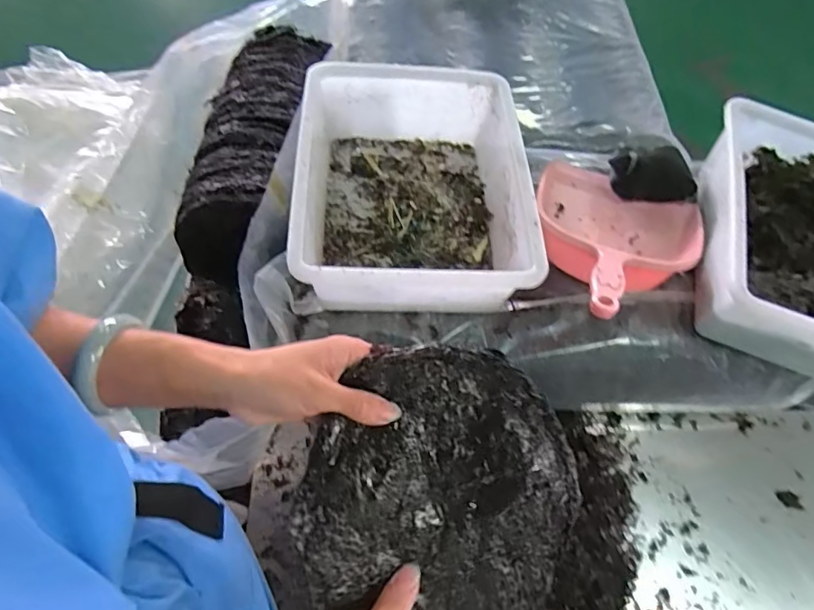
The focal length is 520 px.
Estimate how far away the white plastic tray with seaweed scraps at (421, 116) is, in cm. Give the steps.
Opposite edges: (288, 217), (539, 215)
True size ≈ 32.8 cm
Apparent size = √((539 − 288)² + (217 − 215)²) = 251 px
Distance from the camera = focal length × true size ÷ apparent size = 520 × 32.8 ÷ 251 = 68.0 cm
